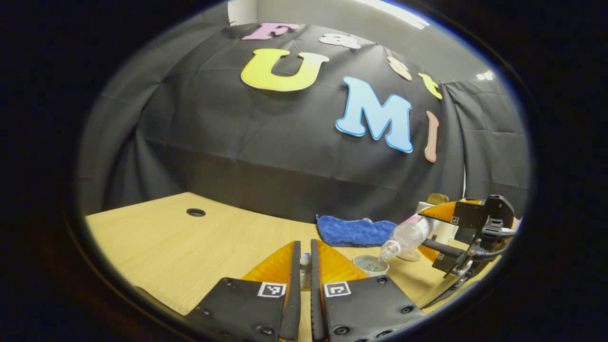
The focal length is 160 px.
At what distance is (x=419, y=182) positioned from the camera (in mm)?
576

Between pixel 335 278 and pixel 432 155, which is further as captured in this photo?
pixel 432 155

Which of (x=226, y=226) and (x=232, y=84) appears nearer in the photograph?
(x=226, y=226)

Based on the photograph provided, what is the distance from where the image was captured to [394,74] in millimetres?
556

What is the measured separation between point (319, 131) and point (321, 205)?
0.966 ft

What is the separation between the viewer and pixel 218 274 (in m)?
0.15

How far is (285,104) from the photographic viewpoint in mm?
477

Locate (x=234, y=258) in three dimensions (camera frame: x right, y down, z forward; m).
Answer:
(-0.119, 0.163, 0.205)

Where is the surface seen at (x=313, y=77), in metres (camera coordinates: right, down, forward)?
(0.037, -0.431, 0.478)

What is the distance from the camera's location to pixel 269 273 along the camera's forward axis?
7.1 centimetres

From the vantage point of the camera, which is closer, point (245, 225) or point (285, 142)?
point (245, 225)

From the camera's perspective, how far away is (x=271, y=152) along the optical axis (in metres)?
0.48

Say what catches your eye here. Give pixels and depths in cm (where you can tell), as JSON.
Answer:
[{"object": "blue cloth", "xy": [354, 230], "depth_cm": 43.5}, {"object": "wooden table", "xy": [190, 247], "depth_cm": 18.0}, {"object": "water bottle", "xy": [407, 236]}, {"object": "open teapot", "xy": [371, 265]}, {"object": "teapot lid", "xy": [305, 260]}]

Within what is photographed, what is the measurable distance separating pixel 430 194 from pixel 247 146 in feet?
2.51

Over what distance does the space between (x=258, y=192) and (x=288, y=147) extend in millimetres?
196

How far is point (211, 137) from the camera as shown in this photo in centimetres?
43.6

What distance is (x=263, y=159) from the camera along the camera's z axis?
47.7 cm

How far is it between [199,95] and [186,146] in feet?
0.76
